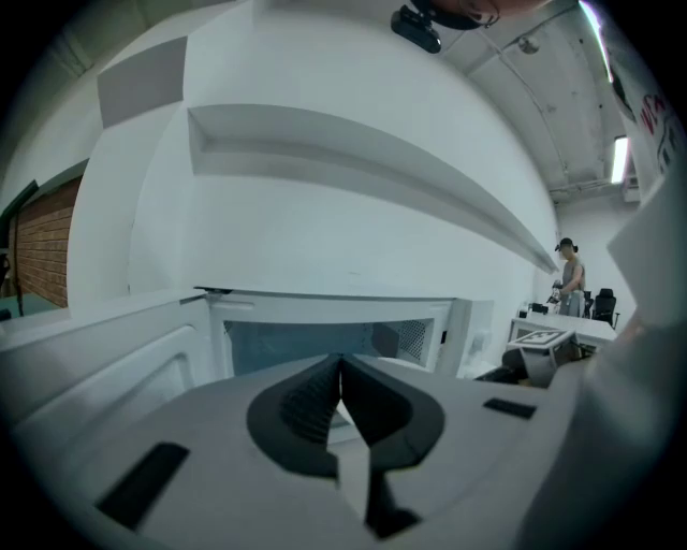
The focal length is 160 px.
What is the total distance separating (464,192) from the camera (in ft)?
2.099

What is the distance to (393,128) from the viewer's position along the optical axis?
0.396 m

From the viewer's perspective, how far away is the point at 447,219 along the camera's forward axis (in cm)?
68.2

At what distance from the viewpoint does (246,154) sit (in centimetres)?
41.5

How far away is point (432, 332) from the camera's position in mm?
227

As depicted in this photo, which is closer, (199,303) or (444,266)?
(199,303)

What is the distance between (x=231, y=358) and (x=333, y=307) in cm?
14.2

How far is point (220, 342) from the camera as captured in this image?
5.42 inches

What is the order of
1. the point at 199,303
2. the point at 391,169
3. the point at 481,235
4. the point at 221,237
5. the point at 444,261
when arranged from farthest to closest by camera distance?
1. the point at 481,235
2. the point at 444,261
3. the point at 391,169
4. the point at 221,237
5. the point at 199,303

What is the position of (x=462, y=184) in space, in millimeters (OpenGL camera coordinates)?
(534, 410, -578)

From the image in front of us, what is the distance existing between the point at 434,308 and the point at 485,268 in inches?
37.41

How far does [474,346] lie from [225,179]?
754 mm

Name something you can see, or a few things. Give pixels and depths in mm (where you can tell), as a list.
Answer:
- white shelf (353, 162): 530 mm
- person (569, 280)

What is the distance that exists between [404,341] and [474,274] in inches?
31.70

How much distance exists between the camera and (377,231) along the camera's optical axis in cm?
56.6

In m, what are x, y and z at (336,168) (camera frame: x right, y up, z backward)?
(-0.025, 0.378, -0.511)

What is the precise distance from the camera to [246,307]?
14.6 cm

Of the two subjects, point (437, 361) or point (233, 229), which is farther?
point (233, 229)
